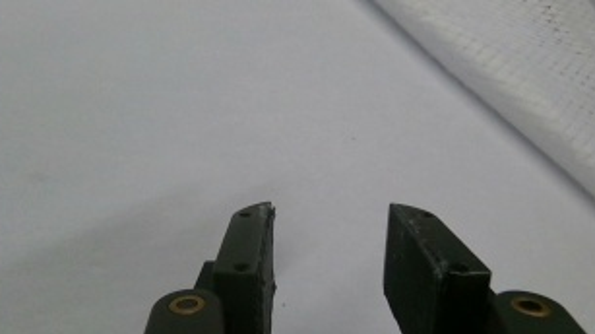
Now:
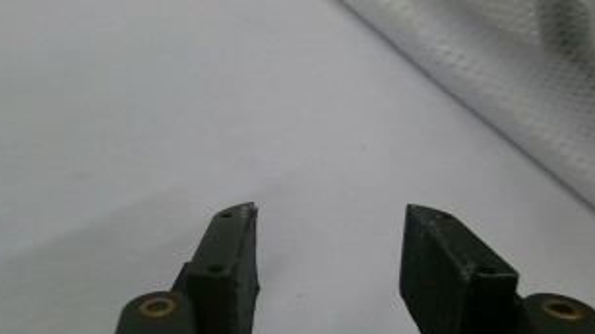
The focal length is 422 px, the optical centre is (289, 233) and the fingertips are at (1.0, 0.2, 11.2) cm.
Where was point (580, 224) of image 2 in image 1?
[578, 216]
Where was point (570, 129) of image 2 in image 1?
[575, 111]
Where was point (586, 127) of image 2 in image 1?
out of view
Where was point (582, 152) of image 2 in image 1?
[586, 137]
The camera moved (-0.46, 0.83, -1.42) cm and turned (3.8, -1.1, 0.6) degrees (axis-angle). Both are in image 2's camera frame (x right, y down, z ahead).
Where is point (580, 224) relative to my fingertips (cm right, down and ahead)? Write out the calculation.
Match in image 1: (578, 216)
Lens distortion: small
Corrected for the turn = (578, 216) rotated by (-3.8, 1.1, -0.6) degrees = (590, 241)
Disparity in y = 241 - 224 = 17 px
Pixels from centre = 241 - 233 = 8 px
Depth = (focal length * move down - pixels from centre * move ahead) / disparity = (422 * 0.83 - 8 * (-1.42)) / 17 = (350.26 - (-11.36)) / 17 = 361.62 / 17 = 21.3 cm
Right of the camera ≈ 14.9 cm
Down from the camera ≈ -0.5 cm
From the fingertips = (right, down, depth) - fingertips = (14.9, -0.5, 21.3) - (1.0, 0.2, 11.2) = (13.9, -0.7, 10.1) cm
Between the fingers? no
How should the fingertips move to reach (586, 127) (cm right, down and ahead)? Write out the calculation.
Match in image 1: out of view, so can't triangulate
Depth ≈ 24.4 cm
Right of the camera ≈ 17.4 cm
Down from the camera ≈ -6.2 cm
From the fingertips = (right, down, depth) - fingertips = (17.4, -6.2, 24.4) - (1.0, 0.2, 11.2) = (16.4, -6.4, 13.2) cm
Between the fingers? no
